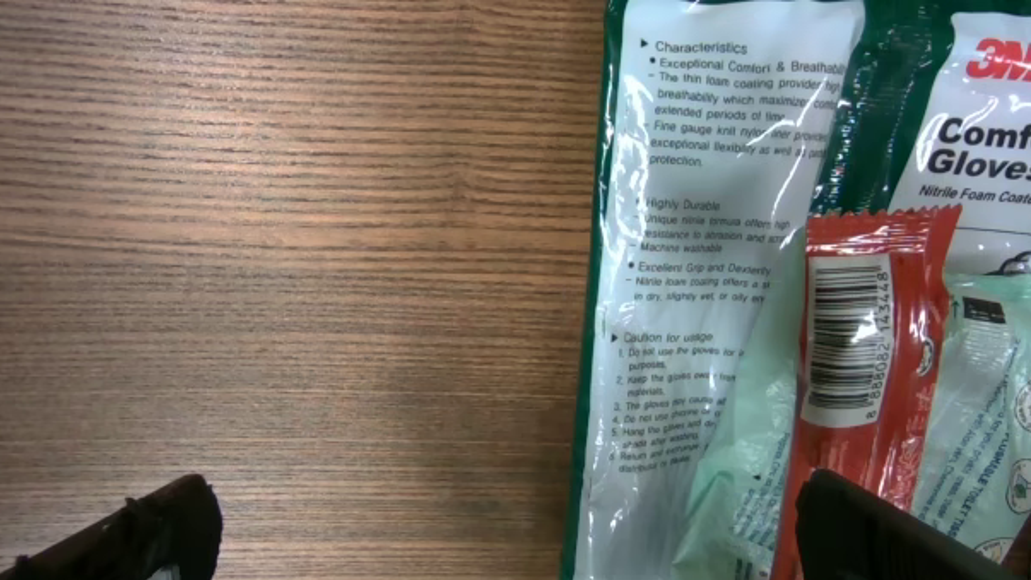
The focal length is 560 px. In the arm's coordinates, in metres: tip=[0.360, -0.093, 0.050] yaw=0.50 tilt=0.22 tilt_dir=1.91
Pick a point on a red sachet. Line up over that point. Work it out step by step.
Red sachet: pixel (874, 257)
Where the gripper would land: (498, 383)
Error right in the picture ≈ 0.065 m
Error up in the picture ≈ 0.042 m
Picture right, in the arm's axes = (cos(yaw), sin(yaw)) = (cos(0.50), sin(0.50)) = (0.878, 0.479)
Picture up, in the arm's axes = (-sin(yaw), cos(yaw)) = (-0.479, 0.878)
Move = error right × picture right + error up × picture up = 0.065 × (0.878, 0.479) + 0.042 × (-0.479, 0.878) = (0.037, 0.068) m
Target = tip + move = (0.360, -0.093) + (0.037, 0.068) = (0.397, -0.025) m
Length of the move = √(0.037² + 0.068²) = 0.077 m
Already lined up (within 0.02 m)? 0.077 ≥ 0.02, so no
